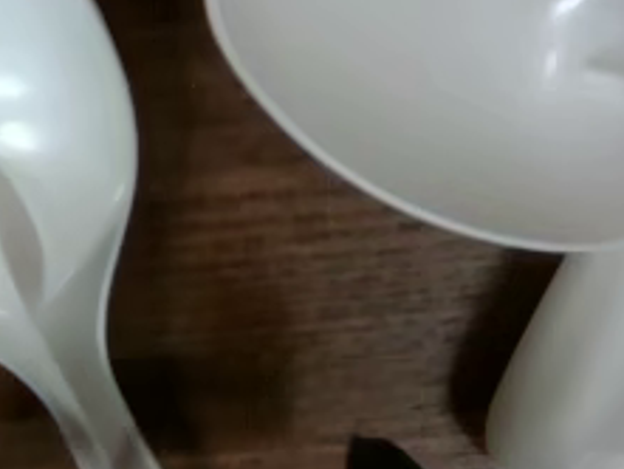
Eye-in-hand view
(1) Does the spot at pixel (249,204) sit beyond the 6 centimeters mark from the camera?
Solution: Yes.
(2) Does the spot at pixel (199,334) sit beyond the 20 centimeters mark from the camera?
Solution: No.
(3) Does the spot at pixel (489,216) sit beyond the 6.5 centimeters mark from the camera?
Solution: Yes.
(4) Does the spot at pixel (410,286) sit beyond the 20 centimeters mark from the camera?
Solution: No.
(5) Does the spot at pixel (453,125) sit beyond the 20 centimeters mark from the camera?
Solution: No.
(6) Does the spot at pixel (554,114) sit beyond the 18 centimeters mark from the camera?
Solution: No.
